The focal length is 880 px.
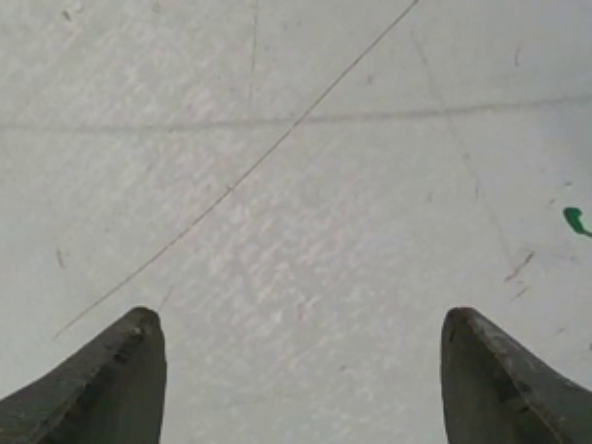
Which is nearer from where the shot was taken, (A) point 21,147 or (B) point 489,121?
(B) point 489,121

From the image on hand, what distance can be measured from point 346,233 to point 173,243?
5.6cm

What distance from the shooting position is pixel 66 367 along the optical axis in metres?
0.115

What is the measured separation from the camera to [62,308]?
284 mm

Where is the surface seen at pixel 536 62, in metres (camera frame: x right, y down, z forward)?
(0.058, -0.038, 0.210)

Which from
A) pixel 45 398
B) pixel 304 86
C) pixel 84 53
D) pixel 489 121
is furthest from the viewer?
pixel 84 53

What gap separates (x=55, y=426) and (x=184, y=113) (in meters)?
0.169

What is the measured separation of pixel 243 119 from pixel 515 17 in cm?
7.9

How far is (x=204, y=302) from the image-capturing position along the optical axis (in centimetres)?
26.0

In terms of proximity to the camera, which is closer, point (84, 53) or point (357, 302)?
point (357, 302)

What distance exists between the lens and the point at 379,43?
0.742 ft

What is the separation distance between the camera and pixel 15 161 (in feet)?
0.932

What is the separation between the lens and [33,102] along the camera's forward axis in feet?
0.910

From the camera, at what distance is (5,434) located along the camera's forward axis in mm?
91

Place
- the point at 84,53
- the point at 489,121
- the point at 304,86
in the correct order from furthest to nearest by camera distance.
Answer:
the point at 84,53, the point at 304,86, the point at 489,121

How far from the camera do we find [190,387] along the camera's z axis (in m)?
0.267

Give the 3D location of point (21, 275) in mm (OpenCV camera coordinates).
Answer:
(-91, 18, 289)

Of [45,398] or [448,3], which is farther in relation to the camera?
[448,3]

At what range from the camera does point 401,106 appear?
0.226 metres

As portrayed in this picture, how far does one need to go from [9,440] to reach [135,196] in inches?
7.09

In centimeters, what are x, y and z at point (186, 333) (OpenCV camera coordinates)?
(-3.3, 3.3, 26.5)

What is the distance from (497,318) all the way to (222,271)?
80 millimetres

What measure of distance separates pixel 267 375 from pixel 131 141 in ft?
0.264
